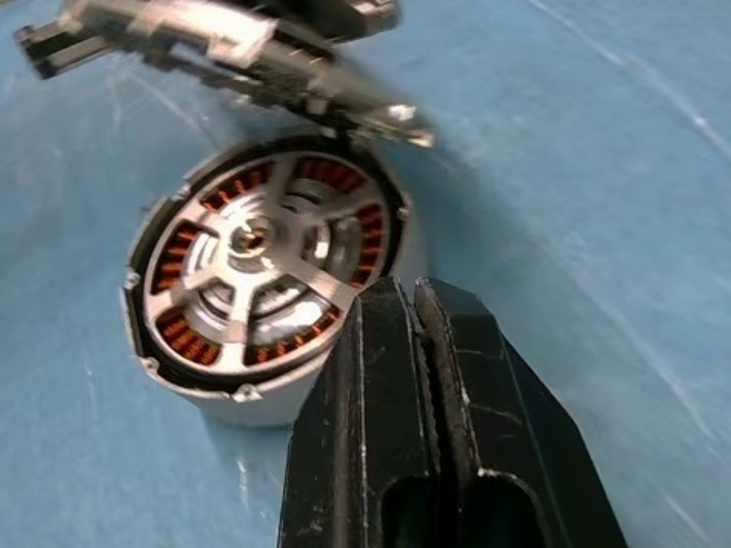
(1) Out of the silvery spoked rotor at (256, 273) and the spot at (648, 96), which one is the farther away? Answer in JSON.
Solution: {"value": "spot at (648, 96)"}
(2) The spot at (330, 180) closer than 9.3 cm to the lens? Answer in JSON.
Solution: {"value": false}
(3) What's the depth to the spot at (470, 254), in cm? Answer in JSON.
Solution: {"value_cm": 18.6}
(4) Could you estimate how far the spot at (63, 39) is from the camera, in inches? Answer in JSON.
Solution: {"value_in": 6.6}
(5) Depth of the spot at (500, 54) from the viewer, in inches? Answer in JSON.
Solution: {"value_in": 9.0}
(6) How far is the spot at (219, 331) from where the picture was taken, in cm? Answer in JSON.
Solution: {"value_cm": 16.6}
